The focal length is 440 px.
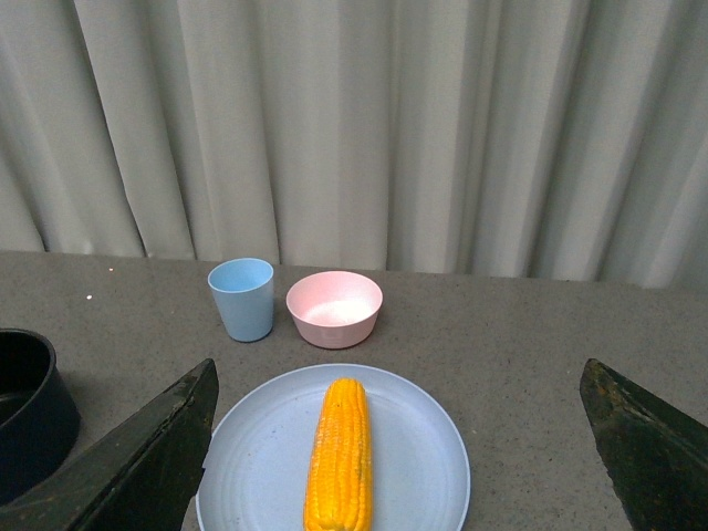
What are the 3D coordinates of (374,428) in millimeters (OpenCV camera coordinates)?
(19, 152, 424)

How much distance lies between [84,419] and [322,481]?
0.279m

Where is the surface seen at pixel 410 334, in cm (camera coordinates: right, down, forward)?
(7.2, 8.1, 56.4)

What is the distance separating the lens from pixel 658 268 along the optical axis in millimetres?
643

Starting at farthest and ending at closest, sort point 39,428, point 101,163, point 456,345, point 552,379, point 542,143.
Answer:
point 101,163 > point 542,143 > point 456,345 > point 552,379 > point 39,428

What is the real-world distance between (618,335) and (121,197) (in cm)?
74.2

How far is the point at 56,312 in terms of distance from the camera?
24.07 inches

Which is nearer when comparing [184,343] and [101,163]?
[184,343]

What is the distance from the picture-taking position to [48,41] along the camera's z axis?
0.553 meters

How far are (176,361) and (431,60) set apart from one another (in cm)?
48.3

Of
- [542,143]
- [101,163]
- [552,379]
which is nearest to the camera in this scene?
[552,379]

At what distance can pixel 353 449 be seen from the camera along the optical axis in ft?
1.165

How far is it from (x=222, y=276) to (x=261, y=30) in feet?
1.021

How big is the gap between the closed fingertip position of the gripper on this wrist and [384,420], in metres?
0.354

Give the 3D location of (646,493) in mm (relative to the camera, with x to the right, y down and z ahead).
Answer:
(54, 41, 80)

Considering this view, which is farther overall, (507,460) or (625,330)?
(625,330)

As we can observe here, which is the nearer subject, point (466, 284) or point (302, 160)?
point (302, 160)

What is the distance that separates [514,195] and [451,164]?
4.22 inches

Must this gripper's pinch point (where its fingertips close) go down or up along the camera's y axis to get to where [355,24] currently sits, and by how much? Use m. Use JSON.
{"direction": "up", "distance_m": 0.314}

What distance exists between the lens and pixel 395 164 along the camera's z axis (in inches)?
25.17

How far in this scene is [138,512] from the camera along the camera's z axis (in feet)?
0.230

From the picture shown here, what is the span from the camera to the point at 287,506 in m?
0.358

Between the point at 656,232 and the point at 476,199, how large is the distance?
0.258 m

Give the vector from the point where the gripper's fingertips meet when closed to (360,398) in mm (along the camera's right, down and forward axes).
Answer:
(-3, 97, 312)

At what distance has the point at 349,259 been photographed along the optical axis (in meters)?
0.697

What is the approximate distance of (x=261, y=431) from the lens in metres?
0.418

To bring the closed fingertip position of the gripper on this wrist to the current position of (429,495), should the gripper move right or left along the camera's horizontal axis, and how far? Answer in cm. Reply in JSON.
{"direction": "right", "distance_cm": 5.5}
